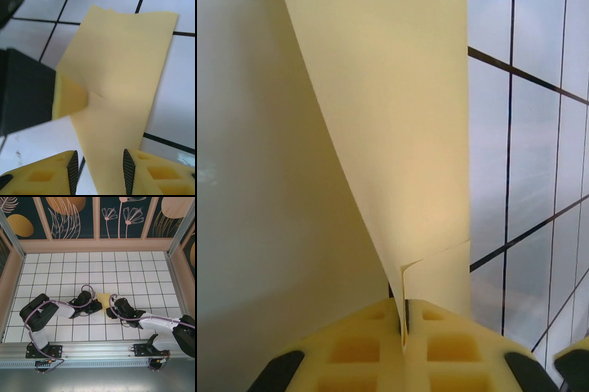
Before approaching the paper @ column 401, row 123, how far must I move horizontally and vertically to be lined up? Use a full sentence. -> Pointing the fingers straight at the paper @ column 401, row 123 calls for a shift of 0.1 centimeters left and 4.6 centimeters up.
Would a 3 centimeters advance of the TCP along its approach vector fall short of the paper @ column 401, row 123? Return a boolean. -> true
